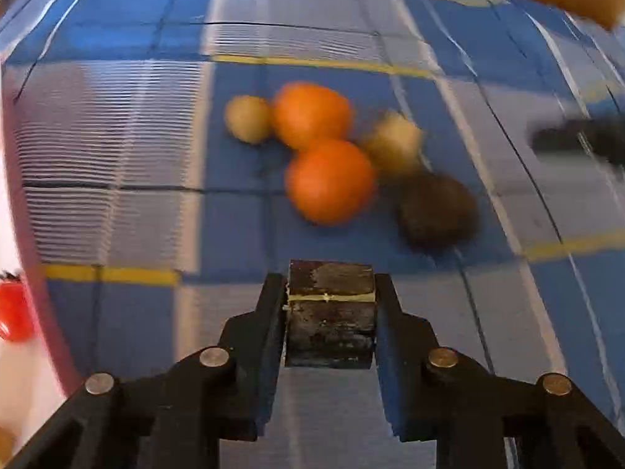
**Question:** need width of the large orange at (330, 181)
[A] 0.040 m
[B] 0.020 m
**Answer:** [A] 0.040 m

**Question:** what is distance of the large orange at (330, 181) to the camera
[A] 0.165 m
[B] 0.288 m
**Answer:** [A] 0.165 m

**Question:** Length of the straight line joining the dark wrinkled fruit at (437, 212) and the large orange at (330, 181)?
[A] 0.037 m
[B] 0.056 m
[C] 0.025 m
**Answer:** [B] 0.056 m

